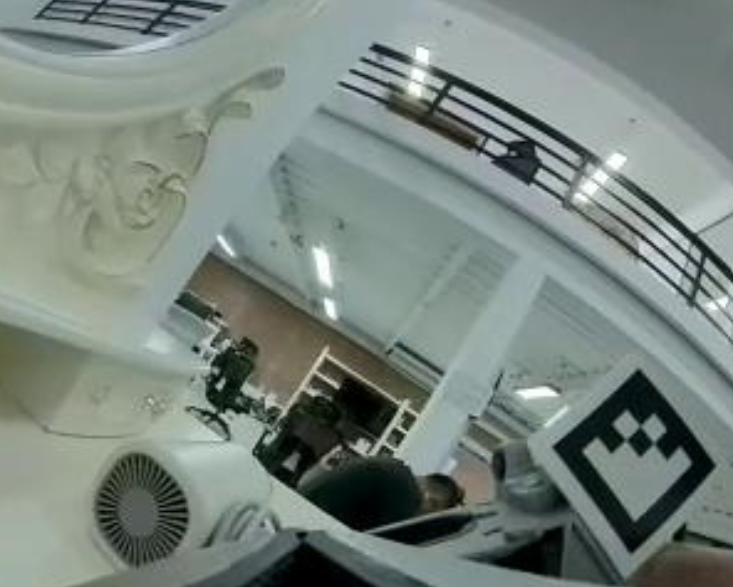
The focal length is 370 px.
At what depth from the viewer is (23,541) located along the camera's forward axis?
103 mm

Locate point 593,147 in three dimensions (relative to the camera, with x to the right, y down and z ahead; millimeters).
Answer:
(2495, -1628, 3887)

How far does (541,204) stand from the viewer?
257.2 cm

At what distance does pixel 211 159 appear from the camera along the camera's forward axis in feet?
1.319

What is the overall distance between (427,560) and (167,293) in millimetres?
518

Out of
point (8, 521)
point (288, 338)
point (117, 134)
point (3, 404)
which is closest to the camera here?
point (8, 521)

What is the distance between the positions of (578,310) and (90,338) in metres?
3.030

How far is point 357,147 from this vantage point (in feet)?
8.871

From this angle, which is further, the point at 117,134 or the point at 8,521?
the point at 117,134

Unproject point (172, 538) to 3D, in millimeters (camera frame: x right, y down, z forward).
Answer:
(-89, 115, 137)

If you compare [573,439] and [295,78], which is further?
[295,78]

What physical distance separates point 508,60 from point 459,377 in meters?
3.600

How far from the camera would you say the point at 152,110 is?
10.64 inches

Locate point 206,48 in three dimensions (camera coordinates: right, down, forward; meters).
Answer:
(-0.139, -0.237, 0.307)

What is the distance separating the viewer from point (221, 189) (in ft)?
1.562

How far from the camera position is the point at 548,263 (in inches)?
99.79

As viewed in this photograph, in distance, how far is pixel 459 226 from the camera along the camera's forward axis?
106.40 inches

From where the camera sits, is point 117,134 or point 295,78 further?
point 295,78

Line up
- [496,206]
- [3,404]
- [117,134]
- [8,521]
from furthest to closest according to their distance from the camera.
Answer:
[496,206] → [117,134] → [3,404] → [8,521]

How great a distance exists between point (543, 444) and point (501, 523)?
1.73 inches

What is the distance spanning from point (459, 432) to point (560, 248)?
143.4 cm

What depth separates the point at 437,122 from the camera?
301.5 cm

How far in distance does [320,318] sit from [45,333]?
4.837 meters
